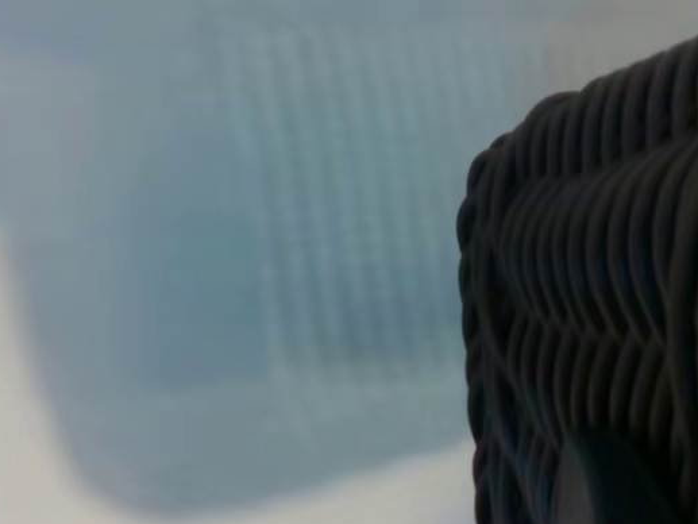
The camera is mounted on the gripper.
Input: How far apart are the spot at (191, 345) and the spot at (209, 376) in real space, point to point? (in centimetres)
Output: 1.1 cm
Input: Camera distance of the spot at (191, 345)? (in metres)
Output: 0.211 m
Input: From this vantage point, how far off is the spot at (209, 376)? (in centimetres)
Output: 21.3 cm
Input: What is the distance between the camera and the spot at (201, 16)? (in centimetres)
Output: 22.5 cm
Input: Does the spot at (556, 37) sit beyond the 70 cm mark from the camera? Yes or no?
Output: No
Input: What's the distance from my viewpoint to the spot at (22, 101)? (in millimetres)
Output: 194 mm
